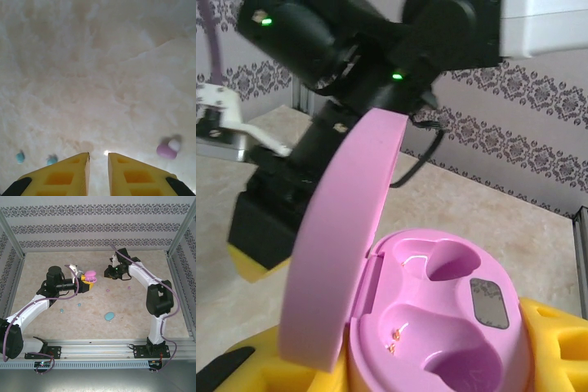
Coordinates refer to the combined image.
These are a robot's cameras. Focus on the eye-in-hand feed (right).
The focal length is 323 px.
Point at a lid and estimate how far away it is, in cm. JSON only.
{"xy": [339, 245], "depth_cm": 5.4}
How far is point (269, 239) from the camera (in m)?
0.223
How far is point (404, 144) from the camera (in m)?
0.798
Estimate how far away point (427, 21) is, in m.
0.190
